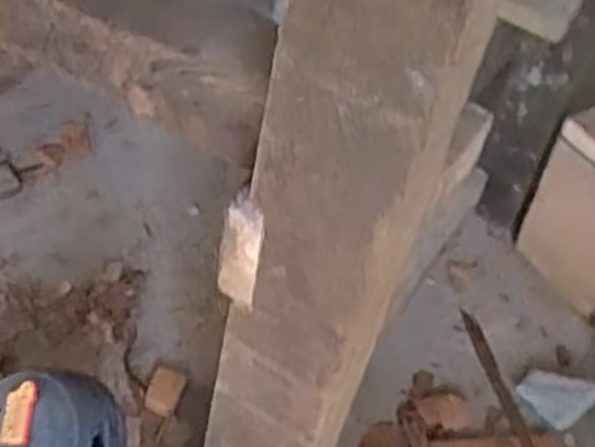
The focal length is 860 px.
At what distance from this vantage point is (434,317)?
78.0cm

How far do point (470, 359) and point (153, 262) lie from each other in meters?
0.30

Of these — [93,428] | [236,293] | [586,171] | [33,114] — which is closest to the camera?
[236,293]

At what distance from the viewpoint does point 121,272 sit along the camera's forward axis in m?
0.77

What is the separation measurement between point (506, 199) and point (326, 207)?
22.61 inches

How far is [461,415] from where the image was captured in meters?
0.69

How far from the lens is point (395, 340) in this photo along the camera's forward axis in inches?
29.87

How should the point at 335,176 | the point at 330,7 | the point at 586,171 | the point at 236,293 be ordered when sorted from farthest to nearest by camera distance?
the point at 586,171 > the point at 236,293 > the point at 335,176 > the point at 330,7

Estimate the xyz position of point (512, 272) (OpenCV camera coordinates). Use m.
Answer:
(0.211, 0.048, 0.843)

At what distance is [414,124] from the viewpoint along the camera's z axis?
0.28m

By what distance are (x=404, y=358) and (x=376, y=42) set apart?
512mm

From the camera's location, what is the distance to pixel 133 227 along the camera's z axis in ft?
2.78

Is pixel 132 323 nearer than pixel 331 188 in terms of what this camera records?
No

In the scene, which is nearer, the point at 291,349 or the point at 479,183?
the point at 291,349

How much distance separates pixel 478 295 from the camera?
2.653ft

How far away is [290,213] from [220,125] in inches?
3.35

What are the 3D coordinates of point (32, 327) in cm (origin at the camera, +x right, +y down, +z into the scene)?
(-21.9, 8.6, 71.5)

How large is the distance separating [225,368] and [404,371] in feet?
1.17

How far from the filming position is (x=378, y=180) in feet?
0.96

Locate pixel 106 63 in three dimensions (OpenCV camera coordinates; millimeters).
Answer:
(-87, -73, 395)

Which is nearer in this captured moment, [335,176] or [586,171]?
[335,176]

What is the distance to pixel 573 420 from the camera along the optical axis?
69.2 cm

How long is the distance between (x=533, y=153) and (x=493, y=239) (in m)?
0.10
